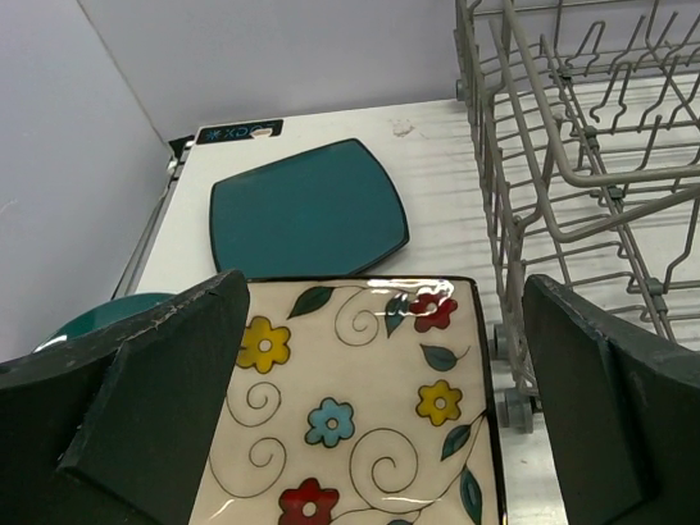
The forward offset of the cream floral square plate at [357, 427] from the gripper's fingertips along the tool axis is 3.4 cm.
Relative to the gripper, the cream floral square plate is on the left.
